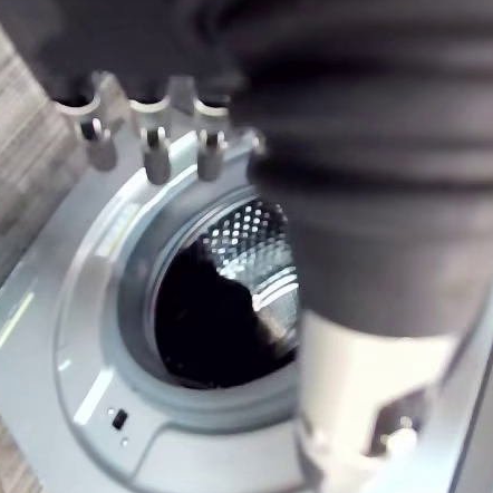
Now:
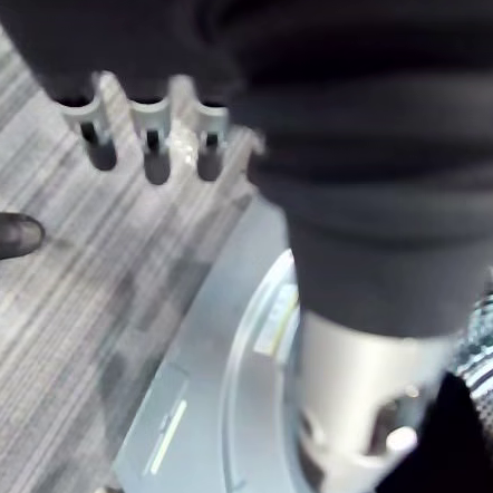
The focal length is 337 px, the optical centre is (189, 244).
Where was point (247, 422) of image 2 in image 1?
[77, 305]
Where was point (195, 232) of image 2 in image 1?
[64, 144]
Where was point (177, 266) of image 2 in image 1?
[42, 174]
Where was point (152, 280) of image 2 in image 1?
[12, 185]
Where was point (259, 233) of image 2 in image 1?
[122, 155]
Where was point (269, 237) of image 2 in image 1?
[129, 160]
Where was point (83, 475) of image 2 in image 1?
out of view
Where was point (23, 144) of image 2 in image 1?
out of view
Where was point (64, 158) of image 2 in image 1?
out of view
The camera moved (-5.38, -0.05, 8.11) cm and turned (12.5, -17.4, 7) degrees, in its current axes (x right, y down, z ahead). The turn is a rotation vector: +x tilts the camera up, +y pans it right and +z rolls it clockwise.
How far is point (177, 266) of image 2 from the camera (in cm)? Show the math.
In image 1: (42, 174)
Lens distortion: small
Corrected for the turn = (42, 174) rotated by (-12.5, 17.4, -7) degrees = (152, 262)
Shift in x = 152 - 177 = -25 px
Pixels from centre = 152 - 189 = -37 px
Depth = (focal length × move right - pixels from centre × move ahead) / shift = (337 × (-5.38) - (-37) × 8.11) / (-25) = (-1813.06 - (-300.07)) / (-25) = -1512.99 / (-25) = 60.5 cm
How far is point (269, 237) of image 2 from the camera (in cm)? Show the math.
In image 1: (129, 160)
Lens distortion: small
Corrected for the turn = (129, 160) rotated by (-12.5, 17.4, -7) degrees = (228, 237)
Shift in x = 228 - 269 = -41 px
Pixels from centre = 228 - 189 = 39 px
Depth = (focal length × move right - pixels from centre × move ahead) / shift = (337 × (-5.38) - 39 × 8.11) / (-41) = (-1813.06 - 316.29) / (-41) = -2129.35 / (-41) = 51.9 cm
